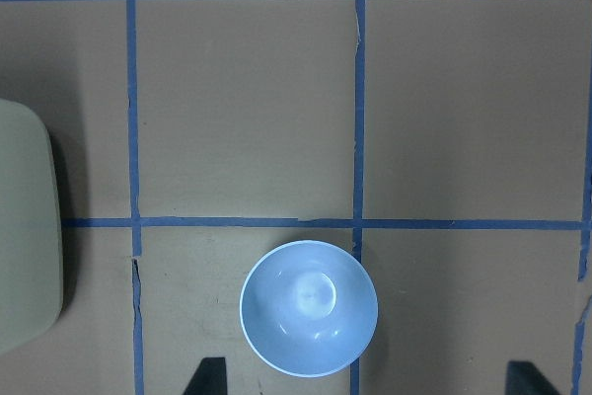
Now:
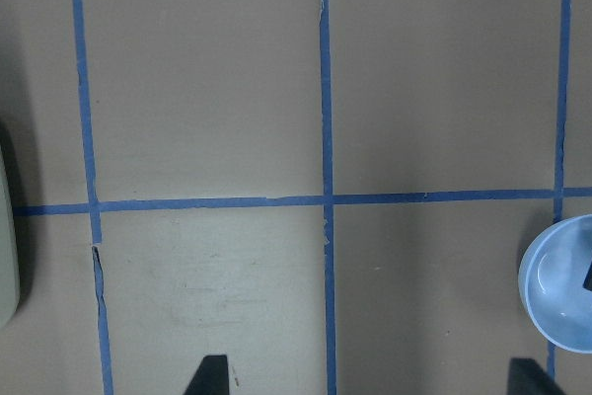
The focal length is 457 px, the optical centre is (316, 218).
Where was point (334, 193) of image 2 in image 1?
[364, 217]
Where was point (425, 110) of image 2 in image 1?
[455, 140]
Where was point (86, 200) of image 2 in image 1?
[129, 215]
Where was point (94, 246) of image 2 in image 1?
[134, 258]
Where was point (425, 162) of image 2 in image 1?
[453, 190]
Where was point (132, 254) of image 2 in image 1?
[169, 267]
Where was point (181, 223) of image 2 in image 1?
[216, 240]
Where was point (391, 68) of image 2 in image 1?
[422, 99]
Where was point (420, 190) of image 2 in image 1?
[448, 217]
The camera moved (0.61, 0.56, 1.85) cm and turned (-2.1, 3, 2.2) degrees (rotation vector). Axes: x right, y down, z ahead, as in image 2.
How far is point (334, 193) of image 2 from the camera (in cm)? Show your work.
Same point in image 1: (364, 217)
Lens distortion: small
Without the rotation = (364, 217) rotated by (2.1, -3, -2.2) degrees = (340, 199)
Disparity in x = 340 - 334 = 6 px, too small to triangulate
Depth ≈ 47.5 cm
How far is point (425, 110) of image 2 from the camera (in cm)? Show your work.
Same point in image 1: (455, 140)
Lens distortion: small
Without the rotation = (455, 140) rotated by (2.1, -3, -2.2) degrees = (427, 119)
Disparity in y = 119 - 110 = 9 px, too small to triangulate
Depth ≈ 46.5 cm
